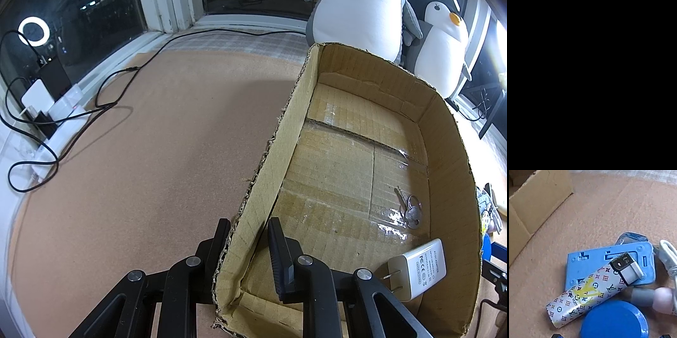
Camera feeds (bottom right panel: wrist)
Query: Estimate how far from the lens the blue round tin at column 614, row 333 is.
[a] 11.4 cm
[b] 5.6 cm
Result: [a]
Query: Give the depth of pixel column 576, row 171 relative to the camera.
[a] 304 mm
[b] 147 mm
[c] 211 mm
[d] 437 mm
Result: [a]
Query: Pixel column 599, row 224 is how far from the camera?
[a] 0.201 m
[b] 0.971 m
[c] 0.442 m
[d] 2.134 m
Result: [a]
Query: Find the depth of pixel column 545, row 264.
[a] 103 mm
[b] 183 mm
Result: [b]
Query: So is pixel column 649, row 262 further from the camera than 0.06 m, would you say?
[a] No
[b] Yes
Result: [b]
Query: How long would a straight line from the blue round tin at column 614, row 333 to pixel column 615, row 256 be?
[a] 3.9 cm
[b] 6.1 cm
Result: [b]
